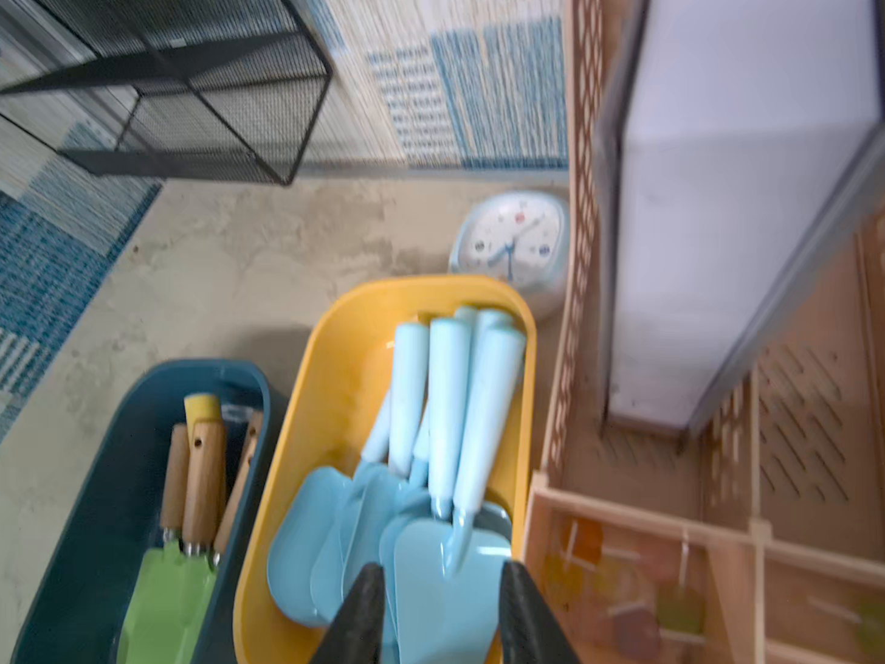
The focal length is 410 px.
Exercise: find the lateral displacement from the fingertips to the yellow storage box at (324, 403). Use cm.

left: 8.8

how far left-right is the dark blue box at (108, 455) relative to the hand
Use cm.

left: 27.2

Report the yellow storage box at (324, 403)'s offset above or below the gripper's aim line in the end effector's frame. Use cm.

down: 7.5

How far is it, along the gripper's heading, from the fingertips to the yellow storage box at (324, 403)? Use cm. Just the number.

19.8

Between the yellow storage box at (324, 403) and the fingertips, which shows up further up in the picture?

the yellow storage box at (324, 403)

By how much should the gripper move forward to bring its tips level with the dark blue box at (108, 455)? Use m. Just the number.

0.202

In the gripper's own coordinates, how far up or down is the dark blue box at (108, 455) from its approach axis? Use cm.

down: 12.5

